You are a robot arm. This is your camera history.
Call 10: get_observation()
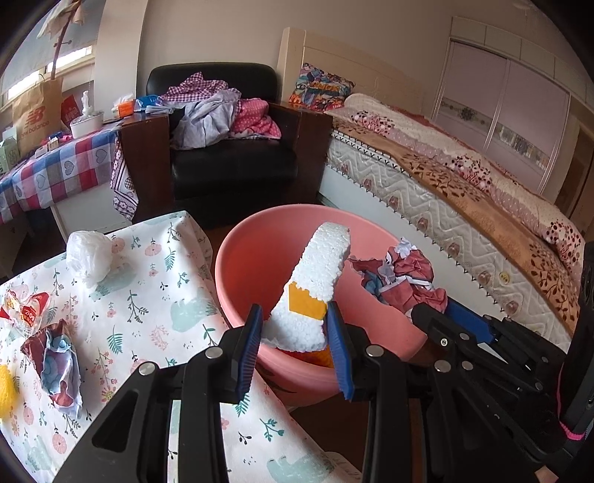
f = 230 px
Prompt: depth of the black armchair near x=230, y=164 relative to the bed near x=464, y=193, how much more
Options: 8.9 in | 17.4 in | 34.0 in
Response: 8.9 in

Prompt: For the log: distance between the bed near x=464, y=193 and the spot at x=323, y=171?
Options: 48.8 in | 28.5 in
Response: 28.5 in

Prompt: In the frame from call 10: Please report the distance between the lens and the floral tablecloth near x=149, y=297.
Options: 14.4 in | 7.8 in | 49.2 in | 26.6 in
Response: 7.8 in

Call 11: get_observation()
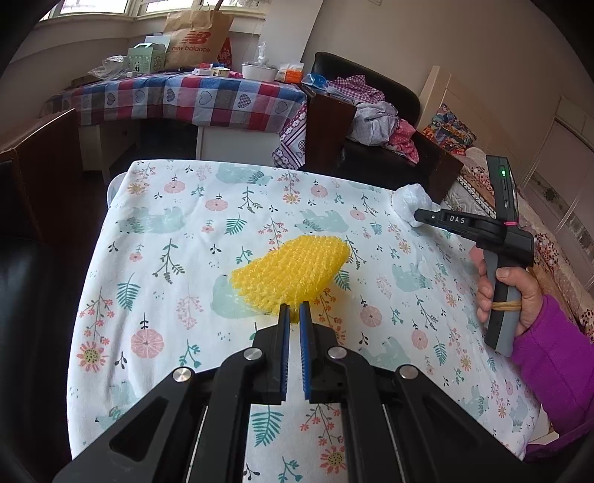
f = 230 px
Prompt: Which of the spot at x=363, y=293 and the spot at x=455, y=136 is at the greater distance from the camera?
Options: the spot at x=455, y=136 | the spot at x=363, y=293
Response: the spot at x=455, y=136

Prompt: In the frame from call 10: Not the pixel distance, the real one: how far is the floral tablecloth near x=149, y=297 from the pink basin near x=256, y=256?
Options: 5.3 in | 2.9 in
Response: 5.3 in

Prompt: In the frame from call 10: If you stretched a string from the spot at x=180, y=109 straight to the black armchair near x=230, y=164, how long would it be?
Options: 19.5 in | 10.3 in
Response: 19.5 in

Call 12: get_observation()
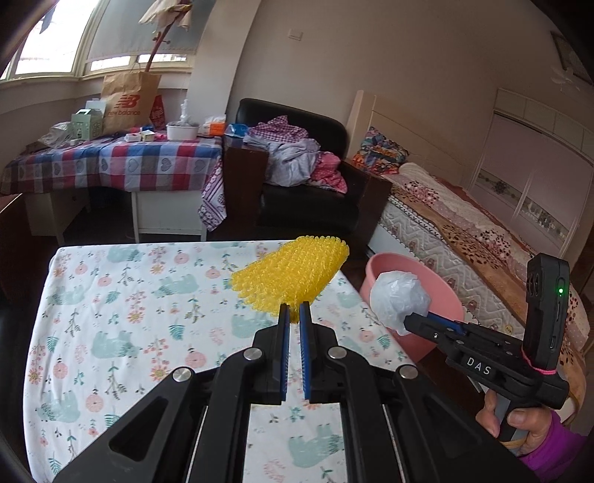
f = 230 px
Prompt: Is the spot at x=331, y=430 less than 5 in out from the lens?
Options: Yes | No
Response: No

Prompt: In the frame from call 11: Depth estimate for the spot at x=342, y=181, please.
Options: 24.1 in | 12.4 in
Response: 12.4 in

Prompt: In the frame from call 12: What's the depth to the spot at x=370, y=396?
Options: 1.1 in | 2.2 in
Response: 2.2 in

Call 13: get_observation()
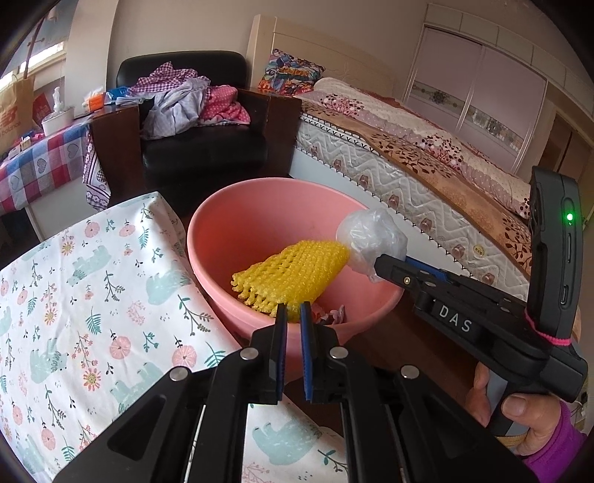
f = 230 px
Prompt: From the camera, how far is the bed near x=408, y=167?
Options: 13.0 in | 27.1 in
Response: 27.1 in

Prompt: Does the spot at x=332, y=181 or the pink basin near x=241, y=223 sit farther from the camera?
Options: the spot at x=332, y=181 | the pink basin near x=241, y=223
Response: the spot at x=332, y=181

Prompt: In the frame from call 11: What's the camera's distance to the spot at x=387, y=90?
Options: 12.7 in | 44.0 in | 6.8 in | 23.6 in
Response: 44.0 in

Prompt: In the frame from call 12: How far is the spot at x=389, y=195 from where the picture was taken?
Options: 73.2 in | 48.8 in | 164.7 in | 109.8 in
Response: 48.8 in

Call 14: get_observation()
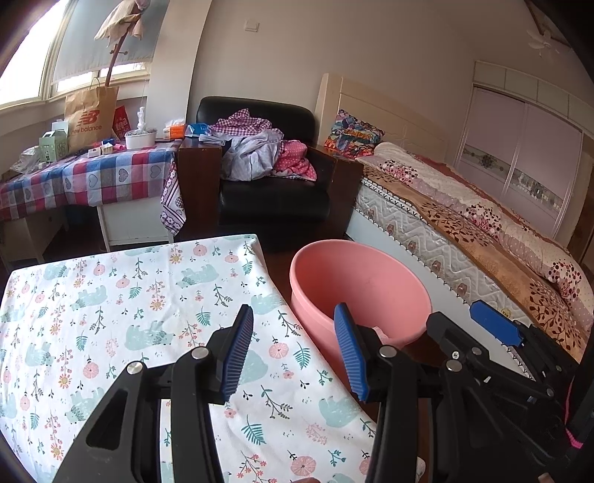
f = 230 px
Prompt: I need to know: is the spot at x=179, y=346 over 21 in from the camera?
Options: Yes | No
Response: No

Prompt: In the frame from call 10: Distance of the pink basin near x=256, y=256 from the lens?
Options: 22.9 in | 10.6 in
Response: 10.6 in

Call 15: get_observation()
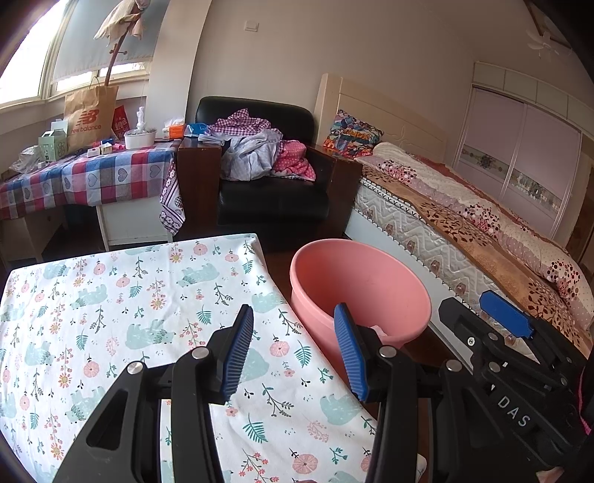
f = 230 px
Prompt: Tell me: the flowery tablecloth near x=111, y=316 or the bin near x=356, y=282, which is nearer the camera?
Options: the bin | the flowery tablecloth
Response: the flowery tablecloth

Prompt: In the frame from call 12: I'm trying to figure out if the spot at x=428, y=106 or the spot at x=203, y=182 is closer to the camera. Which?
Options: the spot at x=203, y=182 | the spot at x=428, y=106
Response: the spot at x=203, y=182

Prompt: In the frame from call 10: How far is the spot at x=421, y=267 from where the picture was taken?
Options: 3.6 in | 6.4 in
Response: 6.4 in

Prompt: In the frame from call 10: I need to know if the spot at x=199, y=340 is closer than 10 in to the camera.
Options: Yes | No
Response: Yes

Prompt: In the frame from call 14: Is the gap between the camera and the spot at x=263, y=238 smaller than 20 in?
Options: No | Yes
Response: No

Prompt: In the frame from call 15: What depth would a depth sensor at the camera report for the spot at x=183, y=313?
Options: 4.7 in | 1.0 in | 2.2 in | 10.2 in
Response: 10.2 in

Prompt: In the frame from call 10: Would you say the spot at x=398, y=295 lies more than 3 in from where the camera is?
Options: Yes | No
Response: Yes

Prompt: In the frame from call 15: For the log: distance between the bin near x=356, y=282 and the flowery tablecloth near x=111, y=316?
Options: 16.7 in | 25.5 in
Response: 16.7 in

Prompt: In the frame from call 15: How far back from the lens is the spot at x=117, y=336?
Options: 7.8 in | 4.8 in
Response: 7.8 in

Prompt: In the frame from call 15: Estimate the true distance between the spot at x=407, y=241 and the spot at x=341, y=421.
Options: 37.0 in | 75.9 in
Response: 37.0 in

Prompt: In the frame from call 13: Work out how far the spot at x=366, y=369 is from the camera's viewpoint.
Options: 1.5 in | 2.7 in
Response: 2.7 in

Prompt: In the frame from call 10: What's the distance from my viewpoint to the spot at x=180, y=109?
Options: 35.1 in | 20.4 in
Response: 35.1 in

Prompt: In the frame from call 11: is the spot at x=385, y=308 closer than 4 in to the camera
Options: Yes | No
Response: No

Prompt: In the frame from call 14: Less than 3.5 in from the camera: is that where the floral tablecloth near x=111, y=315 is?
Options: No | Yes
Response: No

